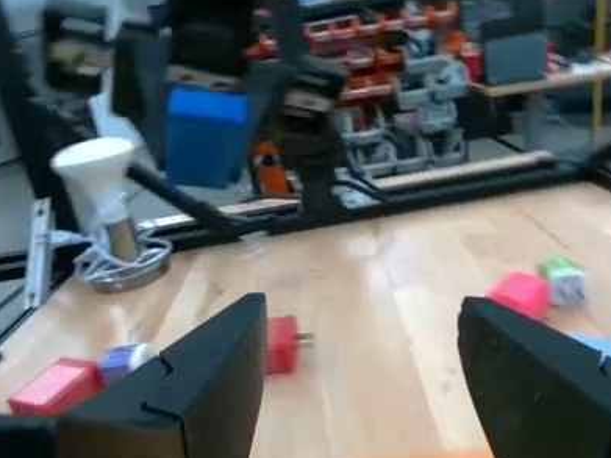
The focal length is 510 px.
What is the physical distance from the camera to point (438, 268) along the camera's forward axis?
51.5 cm

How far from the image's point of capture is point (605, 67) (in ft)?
6.803

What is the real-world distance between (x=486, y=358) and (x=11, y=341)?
0.574 m

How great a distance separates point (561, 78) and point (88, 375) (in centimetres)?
217.0

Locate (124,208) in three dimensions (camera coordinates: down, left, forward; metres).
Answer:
(-0.024, 0.218, 0.610)

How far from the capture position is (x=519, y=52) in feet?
6.669

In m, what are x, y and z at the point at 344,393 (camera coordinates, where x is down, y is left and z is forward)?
(0.117, -0.028, 0.361)

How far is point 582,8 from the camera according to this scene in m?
2.581

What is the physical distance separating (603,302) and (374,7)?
1.952 metres

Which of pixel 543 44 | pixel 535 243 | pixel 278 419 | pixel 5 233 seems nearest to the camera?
pixel 278 419

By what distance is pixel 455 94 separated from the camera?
2133 millimetres

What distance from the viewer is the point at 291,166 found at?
0.684m

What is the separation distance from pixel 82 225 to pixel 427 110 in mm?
1778

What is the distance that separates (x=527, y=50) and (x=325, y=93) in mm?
1998

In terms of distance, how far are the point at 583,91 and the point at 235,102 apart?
2.896 m

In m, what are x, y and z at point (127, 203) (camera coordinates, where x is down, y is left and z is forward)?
(-0.030, 0.216, 0.617)

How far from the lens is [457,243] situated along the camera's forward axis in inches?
22.16

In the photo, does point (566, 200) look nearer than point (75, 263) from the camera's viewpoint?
Yes

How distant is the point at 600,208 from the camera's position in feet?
1.889

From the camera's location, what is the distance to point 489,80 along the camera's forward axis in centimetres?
208.7

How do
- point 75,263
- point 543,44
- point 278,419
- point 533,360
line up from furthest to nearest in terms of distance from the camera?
point 543,44, point 75,263, point 278,419, point 533,360

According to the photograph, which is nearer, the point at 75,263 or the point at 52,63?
the point at 52,63

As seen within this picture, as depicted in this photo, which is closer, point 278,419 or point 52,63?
point 52,63
